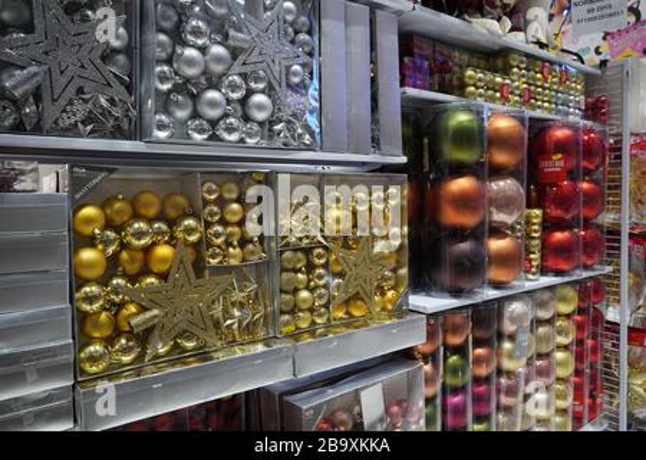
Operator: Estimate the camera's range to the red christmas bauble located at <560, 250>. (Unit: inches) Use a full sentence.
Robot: Seen from the camera, the red christmas bauble located at <560, 250> lies at a depth of 85.8 in.
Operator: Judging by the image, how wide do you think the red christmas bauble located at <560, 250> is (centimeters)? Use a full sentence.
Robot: Width-wise, the red christmas bauble located at <560, 250> comes in at 13.8 cm.
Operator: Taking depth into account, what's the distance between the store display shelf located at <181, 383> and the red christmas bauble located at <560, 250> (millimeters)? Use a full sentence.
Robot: From the store display shelf located at <181, 383> to the red christmas bauble located at <560, 250> it is 1378 mm.
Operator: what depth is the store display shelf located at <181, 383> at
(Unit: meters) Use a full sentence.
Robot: The depth of the store display shelf located at <181, 383> is 1.357 m.
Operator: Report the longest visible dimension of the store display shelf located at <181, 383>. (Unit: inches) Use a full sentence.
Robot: The overall length of the store display shelf located at <181, 383> works out to 17.7 in.
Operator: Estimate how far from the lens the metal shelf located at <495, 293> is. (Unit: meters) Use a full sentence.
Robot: The metal shelf located at <495, 293> is at a depth of 1.933 m.
